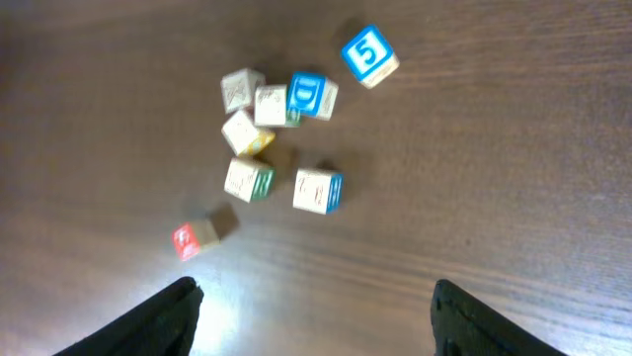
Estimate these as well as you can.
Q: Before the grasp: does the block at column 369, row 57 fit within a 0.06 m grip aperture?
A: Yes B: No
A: A: Yes
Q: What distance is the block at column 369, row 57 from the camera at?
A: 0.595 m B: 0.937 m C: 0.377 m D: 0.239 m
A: D: 0.239 m
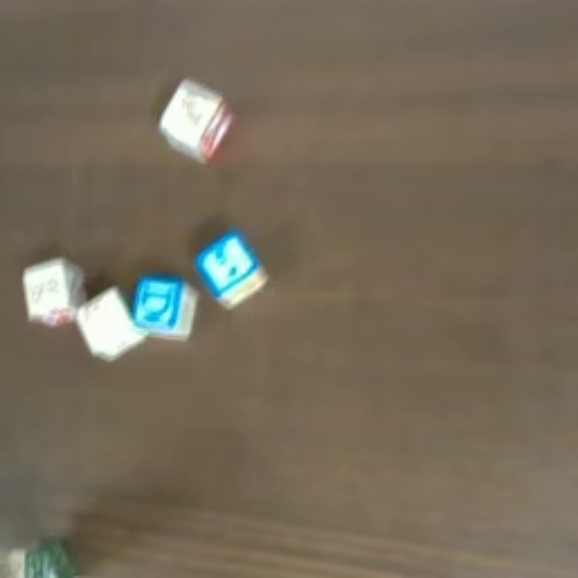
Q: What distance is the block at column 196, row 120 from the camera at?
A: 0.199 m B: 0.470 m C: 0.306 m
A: B: 0.470 m
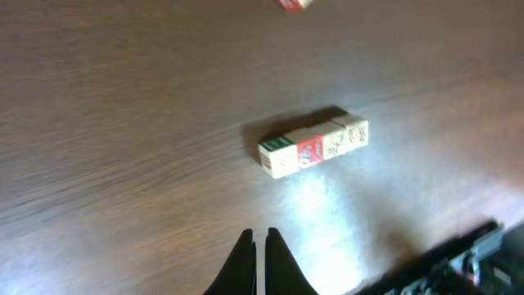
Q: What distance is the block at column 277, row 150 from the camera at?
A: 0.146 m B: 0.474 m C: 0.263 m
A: C: 0.263 m
